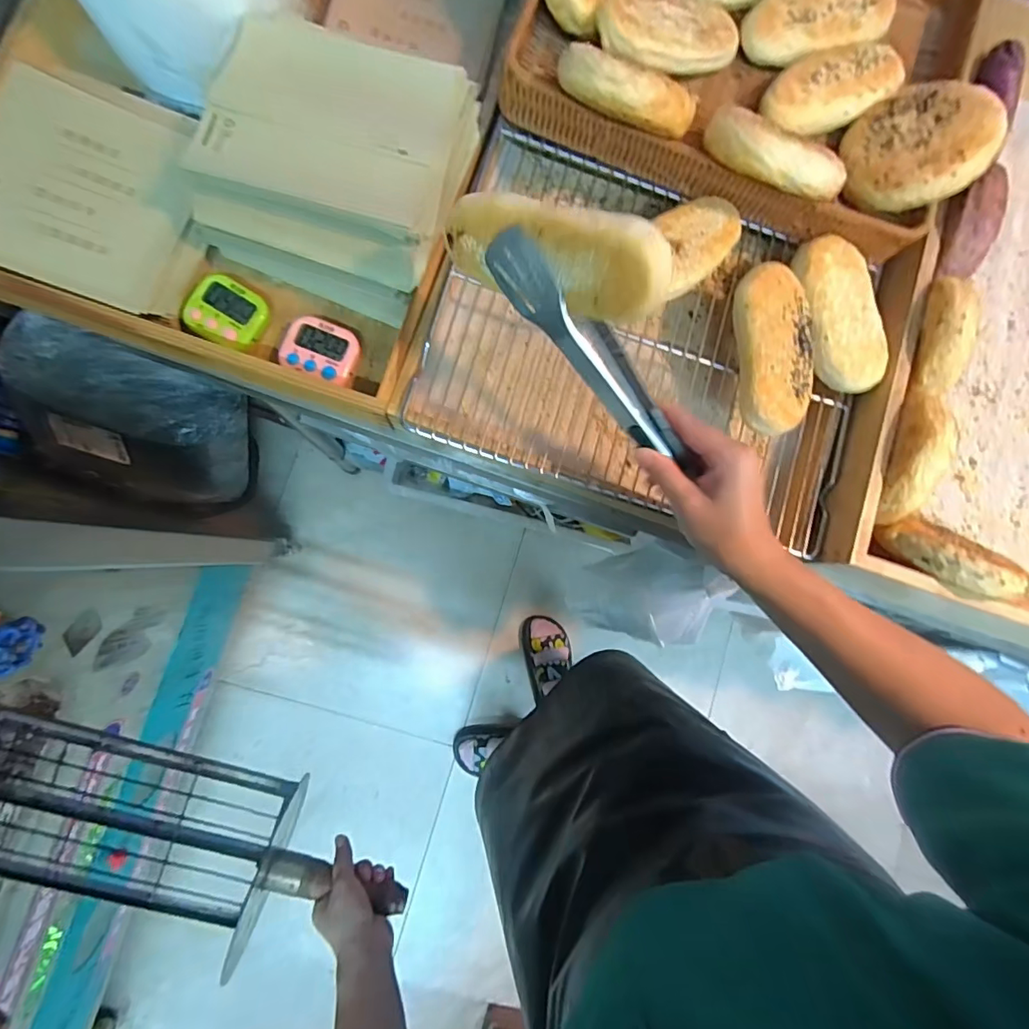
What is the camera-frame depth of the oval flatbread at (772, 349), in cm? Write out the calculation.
Edge pixels: (767, 262), (780, 436)
Physical span across the view ≈ 15.8 cm
Apparent span = √((780 − 767)² + (436 − 262)²) = 174 px
Focal length ≈ 500 px
Distance = focal length × physical span ÷ apparent span = 500 × 15.8 ÷ 174 = 45.4 cm
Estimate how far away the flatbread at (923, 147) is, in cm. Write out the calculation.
Edge pixels: (845, 168), (1007, 114)
Physical span across the view ≈ 15.3 cm
Apparent span = √((1007 − 845)² + (168 − 114)²) = 171 px
Distance = focal length × physical span ÷ apparent span = 500 × 15.3 ÷ 171 = 44.7 cm
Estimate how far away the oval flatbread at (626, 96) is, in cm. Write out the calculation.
Edge pixels: (557, 63), (694, 118)
Physical span across the view ≈ 11.6 cm
Apparent span = √((694 − 557)² + (118 − 63)²) = 148 px
Distance = focal length × physical span ÷ apparent span = 500 × 11.6 ÷ 148 = 39.2 cm
